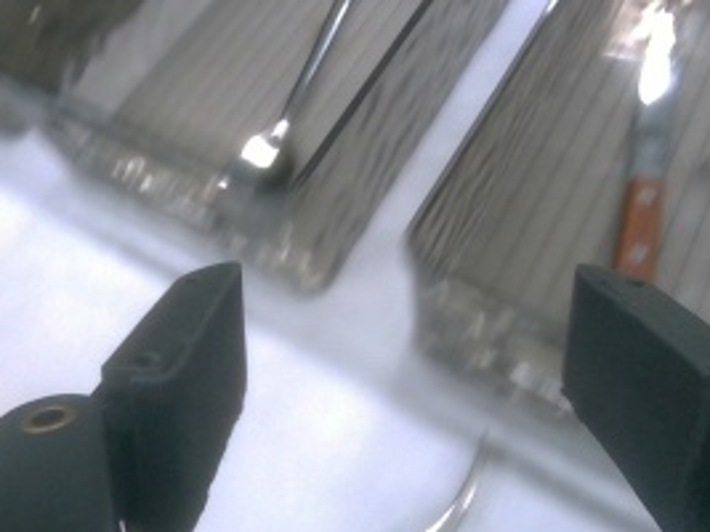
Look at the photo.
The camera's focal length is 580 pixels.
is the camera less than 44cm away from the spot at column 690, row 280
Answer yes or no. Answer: Yes.
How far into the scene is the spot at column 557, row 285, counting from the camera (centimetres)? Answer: 23.0
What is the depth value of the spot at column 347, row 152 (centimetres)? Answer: 19.4
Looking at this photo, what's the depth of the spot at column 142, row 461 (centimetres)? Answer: 6.8
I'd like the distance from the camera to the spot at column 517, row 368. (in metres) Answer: 0.188
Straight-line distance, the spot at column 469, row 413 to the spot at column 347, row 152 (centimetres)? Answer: 10.4
